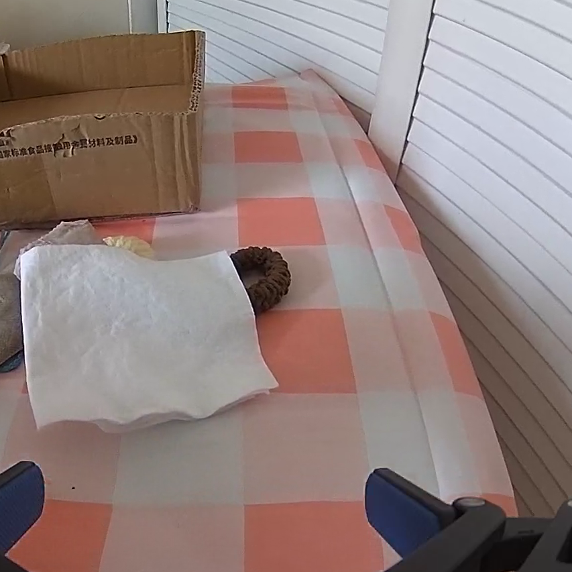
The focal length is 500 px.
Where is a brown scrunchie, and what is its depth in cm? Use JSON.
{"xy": [265, 292], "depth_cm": 26.8}
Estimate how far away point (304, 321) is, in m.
0.268
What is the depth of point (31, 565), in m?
0.183
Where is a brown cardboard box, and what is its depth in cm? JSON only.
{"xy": [83, 128], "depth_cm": 27.4}
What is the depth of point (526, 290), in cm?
33.5
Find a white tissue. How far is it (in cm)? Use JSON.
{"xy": [131, 340], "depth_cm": 23.6}
